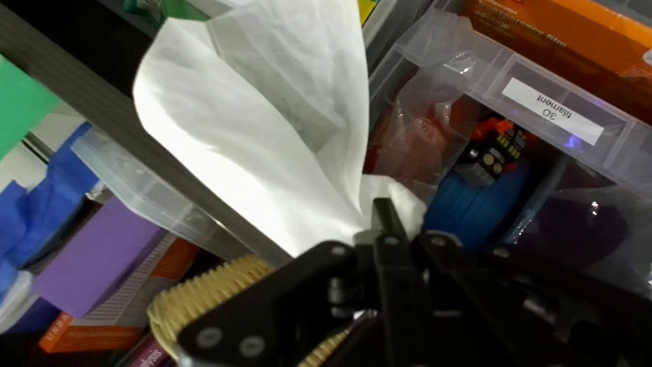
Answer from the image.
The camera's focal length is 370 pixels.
Q1. In terms of depth, which comes first from the camera: the purple block at column 99, row 255 or point column 570, row 208?
A1. That would be the purple block at column 99, row 255.

Q2. How much larger is the depth of the blue spool at column 471, row 203 than that of point column 53, row 277?
A2. About 131 mm further away.

Q3. Say which is more distant from the camera: the woven basket at column 203, row 290 or point column 409, row 203.
A3. My answer is the woven basket at column 203, row 290.

Q4. Is the plastic bag at column 423, row 137 more in the foreground than point column 119, row 199?
A4. no

Q5. I need the actual distance from the purple block at column 99, row 255 to point column 93, row 194, not the on-screen one.
A5. I get 82 mm.

Q6. Can you tell me which is farther away, point column 93, row 194 or point column 91, row 228?
A6. Point column 93, row 194 sits farther back.

Q7. quick q: point column 71, row 103 under 520 mm from the cam?
A7. yes

